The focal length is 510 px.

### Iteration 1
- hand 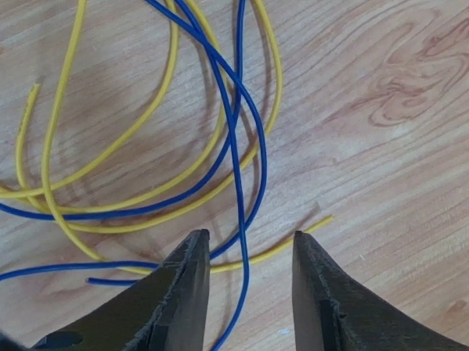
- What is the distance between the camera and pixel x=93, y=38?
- about 14.9 centimeters

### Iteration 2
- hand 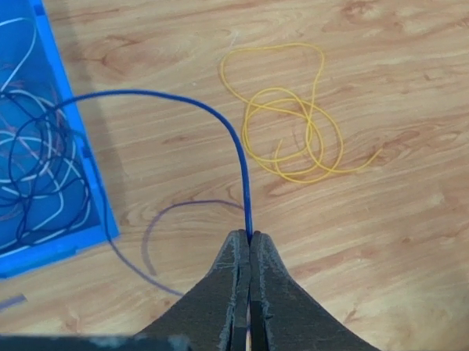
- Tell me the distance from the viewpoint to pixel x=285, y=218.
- about 55.5 centimeters
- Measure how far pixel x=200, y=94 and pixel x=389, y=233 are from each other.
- about 26.6 centimeters
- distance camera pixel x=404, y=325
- about 54.8 centimeters

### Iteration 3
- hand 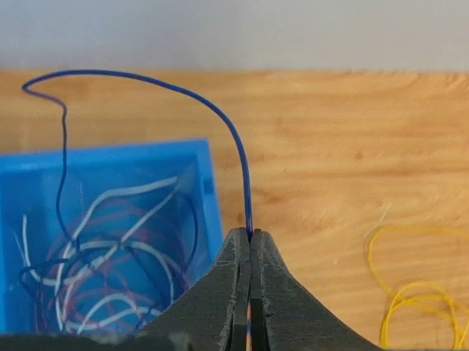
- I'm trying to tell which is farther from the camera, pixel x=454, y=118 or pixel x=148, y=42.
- pixel x=454, y=118
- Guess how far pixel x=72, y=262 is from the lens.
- about 42.6 centimeters
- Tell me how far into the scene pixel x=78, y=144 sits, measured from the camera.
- about 46.4 centimeters

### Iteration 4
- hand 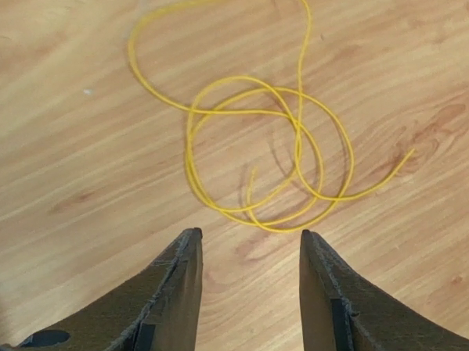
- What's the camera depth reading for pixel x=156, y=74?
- about 33.3 centimeters
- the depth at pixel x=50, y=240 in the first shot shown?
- about 16.1 centimeters
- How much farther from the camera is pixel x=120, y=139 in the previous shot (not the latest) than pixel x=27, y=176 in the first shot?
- 31.9 centimeters
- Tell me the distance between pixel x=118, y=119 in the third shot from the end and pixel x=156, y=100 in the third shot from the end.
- about 4.8 centimeters
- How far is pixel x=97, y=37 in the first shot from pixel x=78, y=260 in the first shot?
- about 7.0 centimeters
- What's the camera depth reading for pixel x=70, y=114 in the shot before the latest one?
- about 47.0 centimeters
